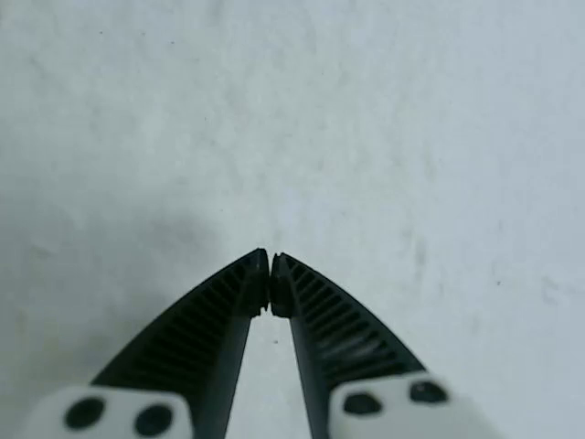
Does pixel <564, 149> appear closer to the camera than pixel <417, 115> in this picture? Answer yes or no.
no
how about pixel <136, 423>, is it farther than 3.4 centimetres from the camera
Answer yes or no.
yes
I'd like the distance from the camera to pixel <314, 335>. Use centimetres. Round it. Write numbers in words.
ten centimetres
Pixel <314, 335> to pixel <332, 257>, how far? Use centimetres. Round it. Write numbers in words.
eight centimetres
